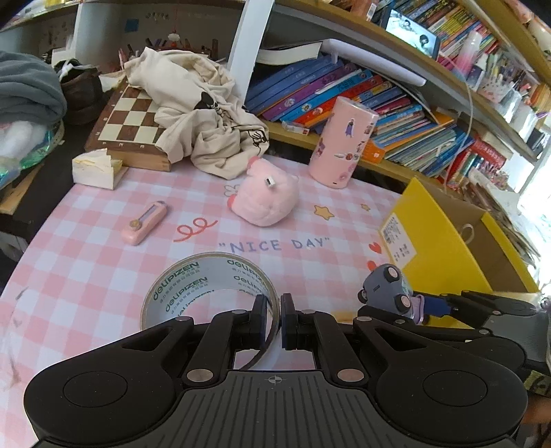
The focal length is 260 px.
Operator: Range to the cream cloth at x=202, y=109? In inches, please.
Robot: Maybe 13.4 in.
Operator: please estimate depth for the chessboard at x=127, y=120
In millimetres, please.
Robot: The depth is 325 mm.
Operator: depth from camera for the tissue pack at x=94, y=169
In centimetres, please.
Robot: Somewhere near 28.2 cm.
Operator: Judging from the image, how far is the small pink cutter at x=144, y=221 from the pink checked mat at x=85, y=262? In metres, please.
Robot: About 0.084 m apart.
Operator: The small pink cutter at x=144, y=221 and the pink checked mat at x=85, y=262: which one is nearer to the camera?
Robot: Closer: the pink checked mat
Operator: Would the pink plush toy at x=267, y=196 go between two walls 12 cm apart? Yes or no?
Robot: Yes
